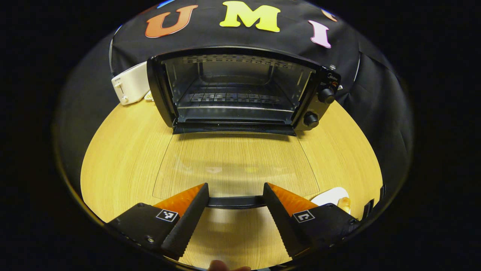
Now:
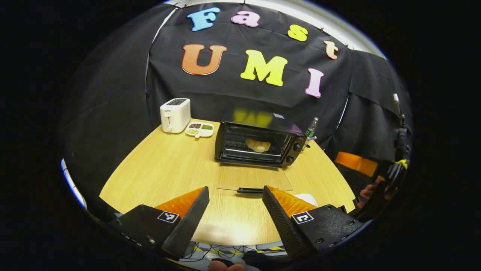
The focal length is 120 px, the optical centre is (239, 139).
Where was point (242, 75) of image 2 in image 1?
[221, 24]
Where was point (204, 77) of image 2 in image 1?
[172, 36]
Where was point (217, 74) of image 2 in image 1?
[187, 28]
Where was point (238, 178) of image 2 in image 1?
[209, 163]
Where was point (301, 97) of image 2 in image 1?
[307, 46]
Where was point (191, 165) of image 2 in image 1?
[139, 146]
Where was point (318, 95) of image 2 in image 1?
[328, 45]
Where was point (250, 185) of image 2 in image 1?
[233, 177]
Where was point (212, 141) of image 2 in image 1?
hidden
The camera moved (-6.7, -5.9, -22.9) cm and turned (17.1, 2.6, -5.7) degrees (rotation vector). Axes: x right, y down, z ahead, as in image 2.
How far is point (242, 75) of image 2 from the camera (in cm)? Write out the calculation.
Same point in image 1: (221, 24)
Lens distortion: too large to triangulate
Depth by eye ≈ 72.6 cm
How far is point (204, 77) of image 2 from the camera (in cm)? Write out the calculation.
Same point in image 1: (172, 36)
Lens distortion: too large to triangulate
Depth by eye ≈ 69.3 cm
